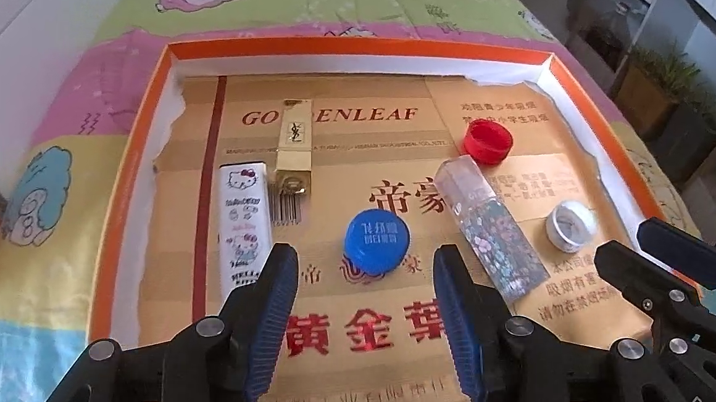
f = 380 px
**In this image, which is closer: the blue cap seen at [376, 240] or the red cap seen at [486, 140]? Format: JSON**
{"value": "blue cap"}

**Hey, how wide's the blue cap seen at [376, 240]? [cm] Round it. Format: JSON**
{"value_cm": 3}

